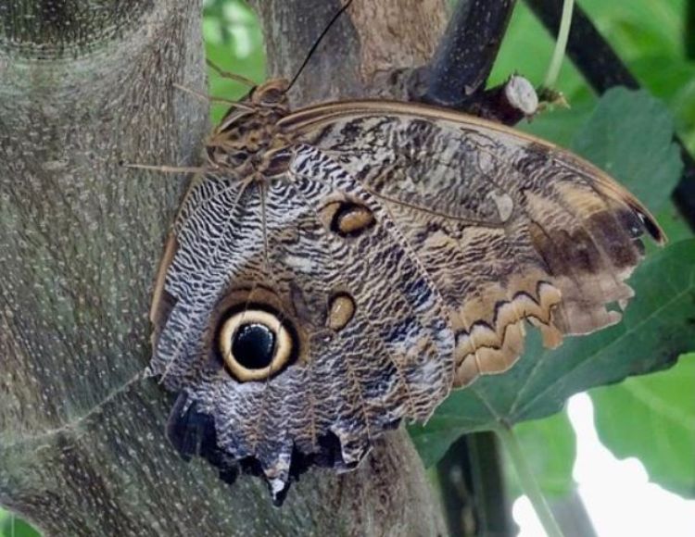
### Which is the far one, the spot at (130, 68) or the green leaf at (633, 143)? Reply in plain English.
The green leaf at (633, 143), I'd say.

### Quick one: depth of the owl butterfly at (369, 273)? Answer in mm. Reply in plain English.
Looks like 314 mm.

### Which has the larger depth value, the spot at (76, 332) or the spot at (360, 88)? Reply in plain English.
the spot at (360, 88)

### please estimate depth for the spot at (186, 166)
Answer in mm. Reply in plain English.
Maybe 292 mm.

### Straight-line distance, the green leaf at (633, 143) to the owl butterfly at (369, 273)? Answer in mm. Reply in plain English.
About 98 mm.

